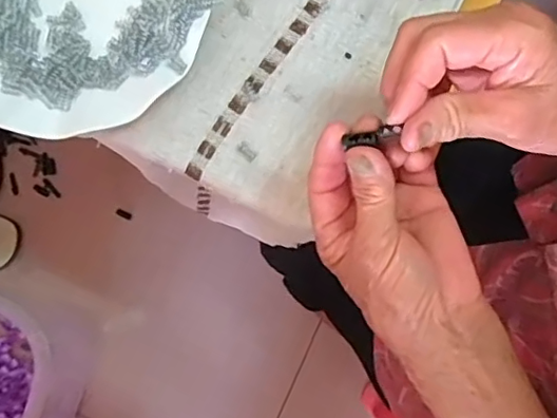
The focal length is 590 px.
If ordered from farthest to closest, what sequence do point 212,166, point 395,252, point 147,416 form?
point 147,416 > point 212,166 > point 395,252

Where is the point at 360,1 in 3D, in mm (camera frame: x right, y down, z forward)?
(56, -143, 397)

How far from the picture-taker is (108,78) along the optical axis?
15.21 inches

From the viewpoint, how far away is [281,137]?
0.391 meters

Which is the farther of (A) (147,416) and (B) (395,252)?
(A) (147,416)

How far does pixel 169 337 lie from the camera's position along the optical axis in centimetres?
89.5

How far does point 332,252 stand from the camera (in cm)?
34.0

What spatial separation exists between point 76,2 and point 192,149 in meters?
0.129

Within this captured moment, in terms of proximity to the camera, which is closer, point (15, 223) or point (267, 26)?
point (267, 26)

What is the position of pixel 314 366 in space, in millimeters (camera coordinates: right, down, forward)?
(54, 230, 884)

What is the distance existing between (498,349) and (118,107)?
0.882 feet

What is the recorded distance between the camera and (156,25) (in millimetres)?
386

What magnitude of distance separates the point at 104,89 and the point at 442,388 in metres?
0.273

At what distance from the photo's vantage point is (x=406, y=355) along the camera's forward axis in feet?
1.060

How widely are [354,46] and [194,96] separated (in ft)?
0.373

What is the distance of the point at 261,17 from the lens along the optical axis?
15.75 inches

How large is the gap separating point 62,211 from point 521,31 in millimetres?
762

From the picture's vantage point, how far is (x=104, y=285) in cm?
89.3

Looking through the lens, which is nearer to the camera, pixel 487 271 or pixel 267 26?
pixel 267 26

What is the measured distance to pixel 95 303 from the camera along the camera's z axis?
0.889m

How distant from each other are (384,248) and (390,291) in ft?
0.074

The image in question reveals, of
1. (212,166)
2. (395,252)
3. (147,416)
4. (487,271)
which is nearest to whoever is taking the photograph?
(395,252)

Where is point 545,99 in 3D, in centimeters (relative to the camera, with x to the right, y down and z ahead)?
(12.9, -5.2, 27.6)
